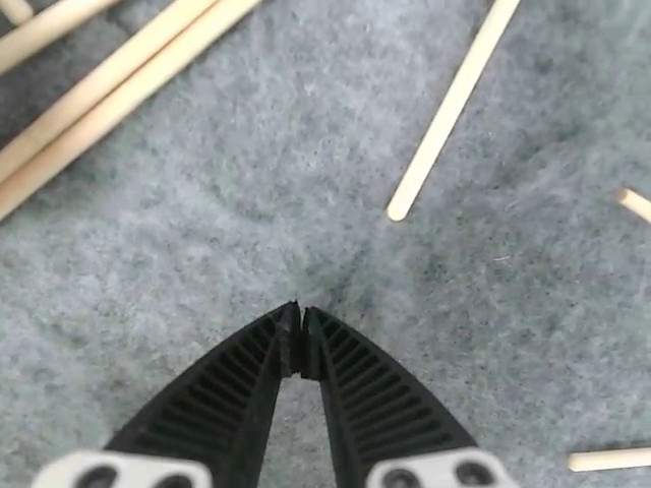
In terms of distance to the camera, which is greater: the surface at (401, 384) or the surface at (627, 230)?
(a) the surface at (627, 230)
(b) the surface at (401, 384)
a
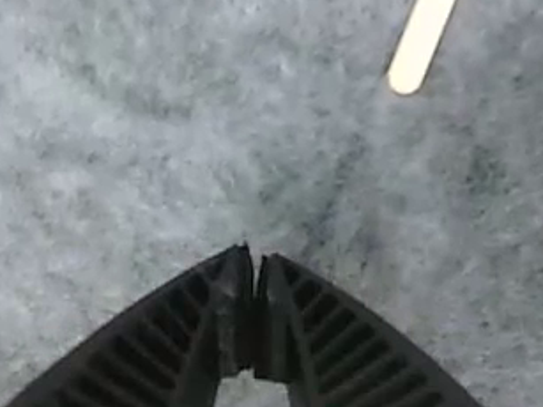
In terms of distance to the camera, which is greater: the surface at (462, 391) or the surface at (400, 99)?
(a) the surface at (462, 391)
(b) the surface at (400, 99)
b
